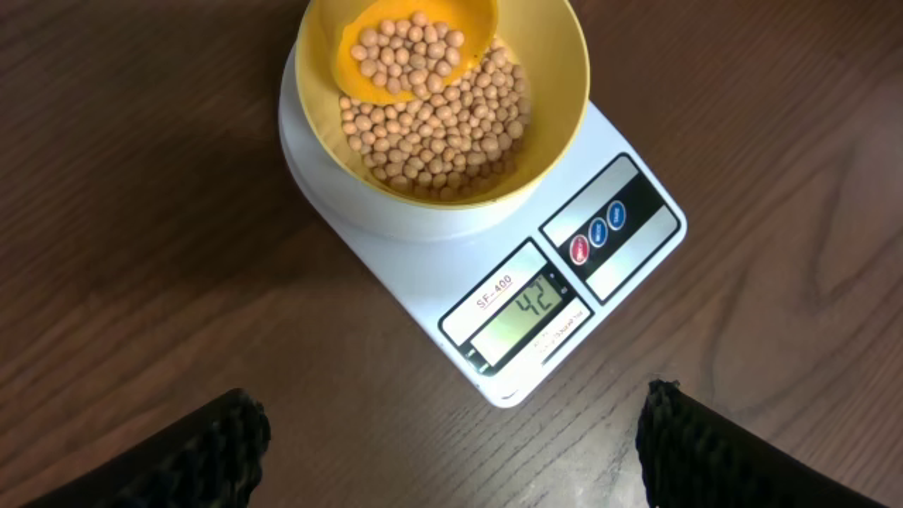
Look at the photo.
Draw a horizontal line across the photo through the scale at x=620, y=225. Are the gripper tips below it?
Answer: yes
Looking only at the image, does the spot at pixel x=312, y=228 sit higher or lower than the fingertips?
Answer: higher
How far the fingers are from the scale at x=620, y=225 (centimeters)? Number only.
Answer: 18.9
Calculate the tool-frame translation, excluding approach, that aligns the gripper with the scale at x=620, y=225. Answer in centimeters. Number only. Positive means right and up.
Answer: (9.1, -2.4)
